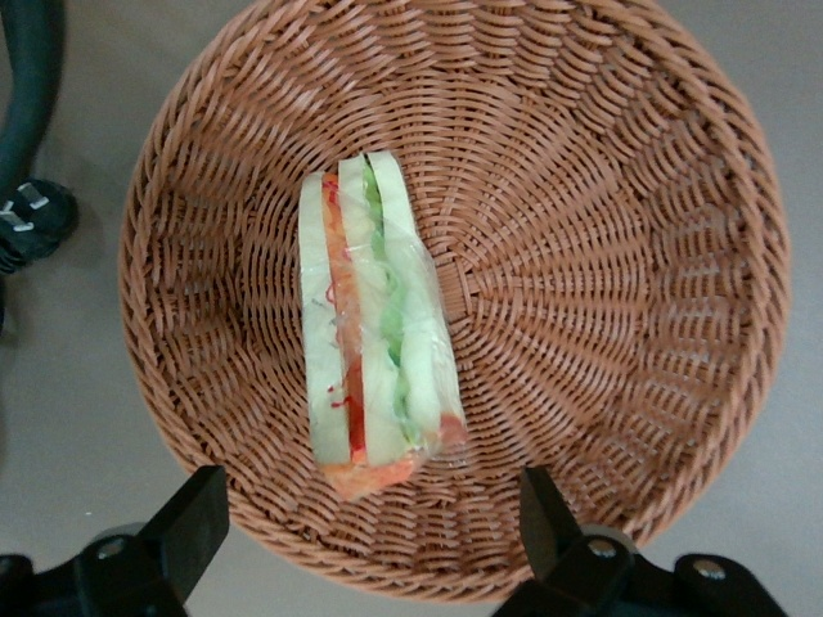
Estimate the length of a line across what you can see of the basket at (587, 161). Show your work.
Real span ≈ 29.0 cm
Edges: (122, 300), (788, 300)
Span in pixels = 788 − 122 = 666 px
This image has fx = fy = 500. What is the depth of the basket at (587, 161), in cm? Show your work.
Distance from the camera = focal length × real span ÷ span in pixels = 500 × 29.0 ÷ 666 = 21.8 cm
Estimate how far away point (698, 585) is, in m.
0.091
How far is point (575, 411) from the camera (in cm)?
26.1
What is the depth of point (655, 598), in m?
0.097
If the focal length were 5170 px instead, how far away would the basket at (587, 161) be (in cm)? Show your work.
Distance from the camera = focal length × real span ÷ span in pixels = 5170 × 29.0 ÷ 666 = 225.1 cm
